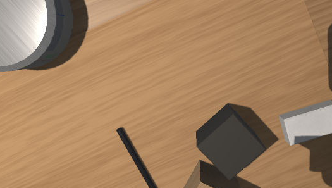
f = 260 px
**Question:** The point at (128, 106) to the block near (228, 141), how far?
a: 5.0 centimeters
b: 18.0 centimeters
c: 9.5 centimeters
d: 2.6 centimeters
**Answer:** c: 9.5 centimeters

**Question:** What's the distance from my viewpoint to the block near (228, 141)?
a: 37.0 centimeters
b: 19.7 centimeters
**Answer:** b: 19.7 centimeters

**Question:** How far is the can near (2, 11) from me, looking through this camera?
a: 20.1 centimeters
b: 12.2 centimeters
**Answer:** a: 20.1 centimeters

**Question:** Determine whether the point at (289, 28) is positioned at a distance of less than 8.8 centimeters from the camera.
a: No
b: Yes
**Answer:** a: No

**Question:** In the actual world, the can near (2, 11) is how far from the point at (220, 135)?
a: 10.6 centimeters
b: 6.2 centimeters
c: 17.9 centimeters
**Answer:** c: 17.9 centimeters

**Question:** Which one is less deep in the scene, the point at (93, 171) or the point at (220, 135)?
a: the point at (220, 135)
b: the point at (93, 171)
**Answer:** a: the point at (220, 135)

